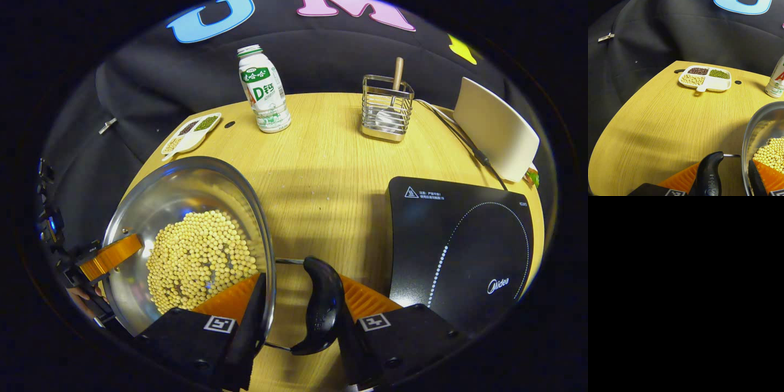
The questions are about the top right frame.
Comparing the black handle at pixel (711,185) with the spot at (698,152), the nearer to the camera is the black handle at pixel (711,185).
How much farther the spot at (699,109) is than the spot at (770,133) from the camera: 92 millimeters.
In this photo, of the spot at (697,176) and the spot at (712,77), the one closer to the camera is the spot at (697,176).
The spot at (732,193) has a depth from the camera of 99 millimeters.
